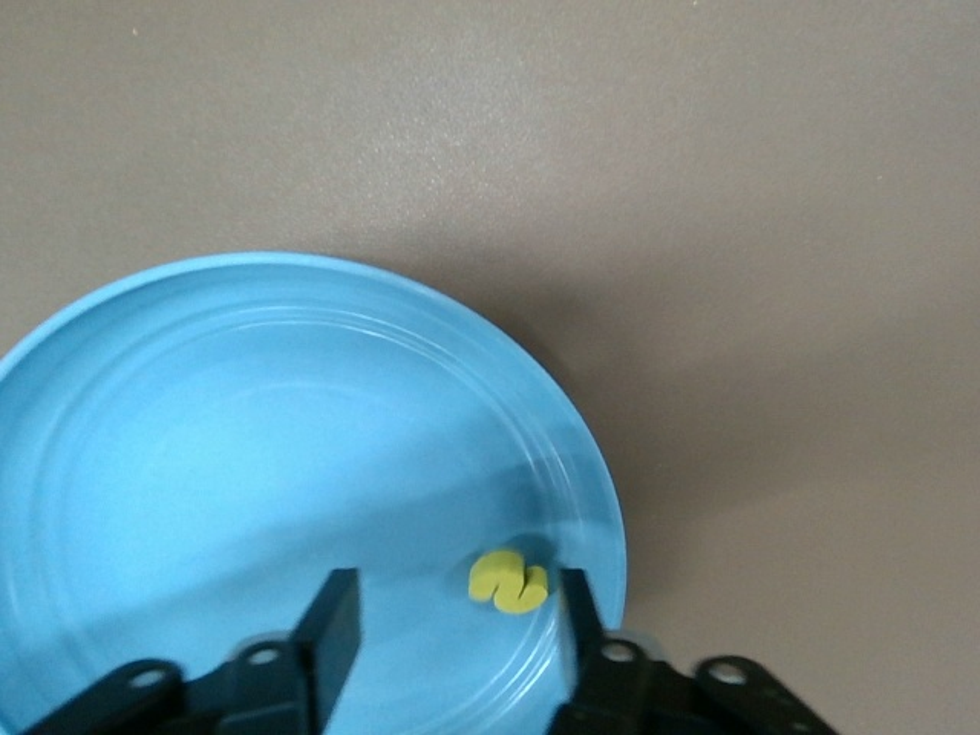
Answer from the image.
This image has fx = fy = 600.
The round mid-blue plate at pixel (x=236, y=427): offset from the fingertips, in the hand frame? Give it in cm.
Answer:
6.7 cm left, 4.5 cm up, 1.7 cm forward
